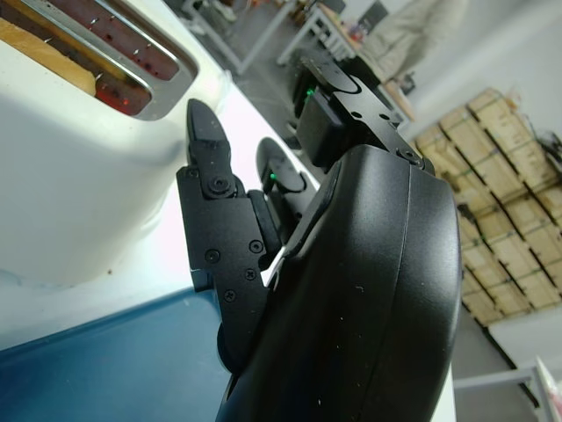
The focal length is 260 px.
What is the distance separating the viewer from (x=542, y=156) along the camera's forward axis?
2260 mm

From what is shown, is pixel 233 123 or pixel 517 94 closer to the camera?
pixel 233 123

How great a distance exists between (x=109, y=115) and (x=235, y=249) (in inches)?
2.91

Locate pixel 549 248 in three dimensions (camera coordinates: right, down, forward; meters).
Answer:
(2.451, 0.365, 2.289)

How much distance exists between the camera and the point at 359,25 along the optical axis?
2.694m

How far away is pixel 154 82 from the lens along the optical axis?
0.138 m

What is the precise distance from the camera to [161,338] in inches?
8.63

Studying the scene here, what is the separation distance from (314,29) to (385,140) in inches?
117.29

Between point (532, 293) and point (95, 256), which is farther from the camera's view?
point (532, 293)

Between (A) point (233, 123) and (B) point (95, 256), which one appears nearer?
(B) point (95, 256)

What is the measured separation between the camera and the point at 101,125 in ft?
0.316

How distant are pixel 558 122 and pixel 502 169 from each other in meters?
0.616

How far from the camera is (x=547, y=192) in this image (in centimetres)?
226.0

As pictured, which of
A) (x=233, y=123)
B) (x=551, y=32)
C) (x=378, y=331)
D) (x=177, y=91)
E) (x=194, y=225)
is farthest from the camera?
(x=551, y=32)

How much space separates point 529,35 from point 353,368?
12.032 ft

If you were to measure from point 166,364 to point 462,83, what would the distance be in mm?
3467

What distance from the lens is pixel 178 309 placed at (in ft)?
0.792

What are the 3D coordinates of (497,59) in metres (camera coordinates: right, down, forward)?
(2.162, -1.429, 2.500)

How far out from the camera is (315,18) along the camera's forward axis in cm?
249.2

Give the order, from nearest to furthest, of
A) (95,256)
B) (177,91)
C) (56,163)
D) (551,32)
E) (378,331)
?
(378,331) < (56,163) < (177,91) < (95,256) < (551,32)

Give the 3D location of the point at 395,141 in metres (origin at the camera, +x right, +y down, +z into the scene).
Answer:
(0.042, -0.023, 0.092)

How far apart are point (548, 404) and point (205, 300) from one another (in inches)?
58.37

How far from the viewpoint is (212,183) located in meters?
0.085
